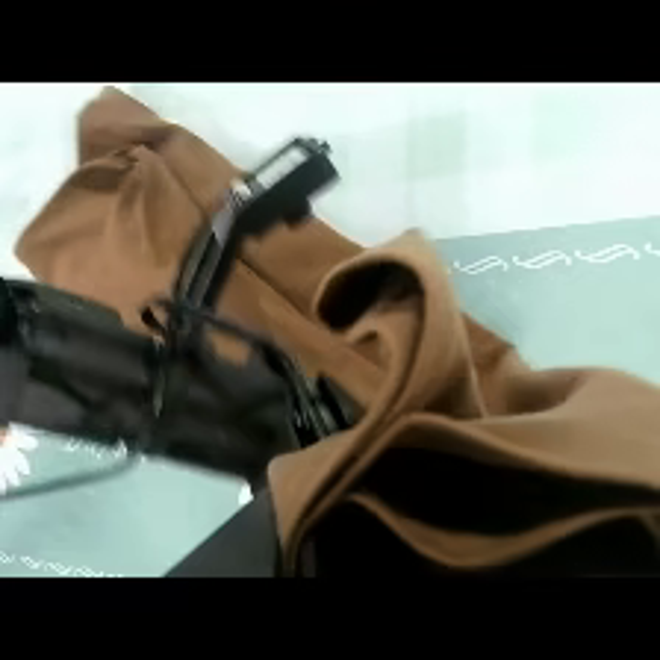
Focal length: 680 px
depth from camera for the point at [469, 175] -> 0.415 m.
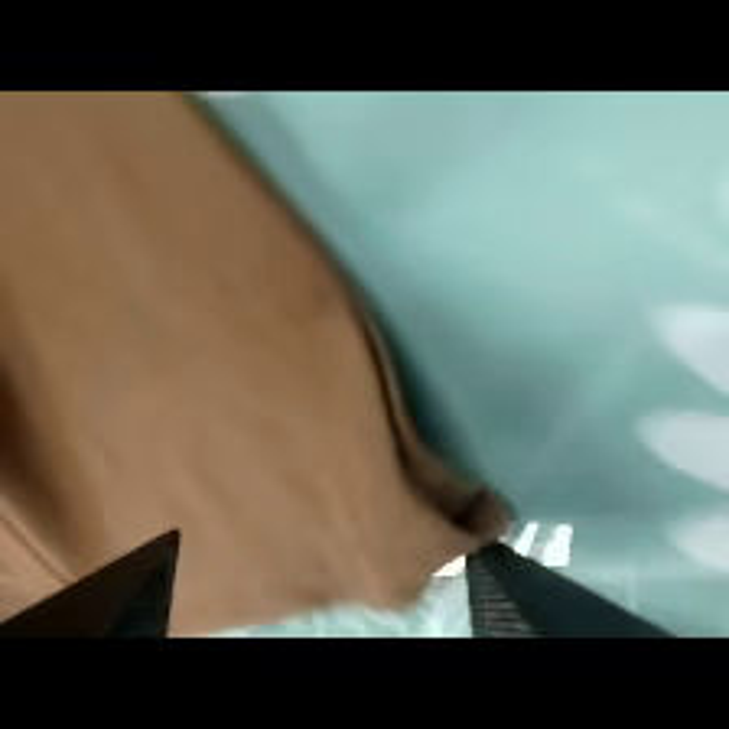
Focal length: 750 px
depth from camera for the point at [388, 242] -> 0.150 m.
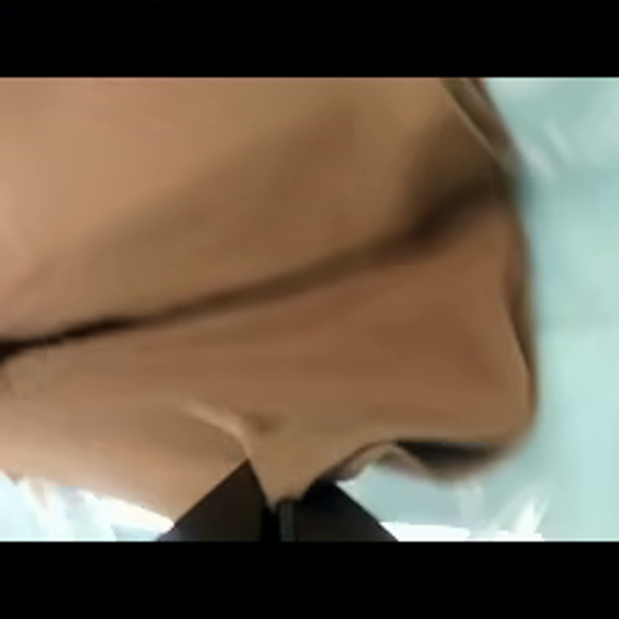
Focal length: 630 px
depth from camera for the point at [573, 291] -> 0.189 m.
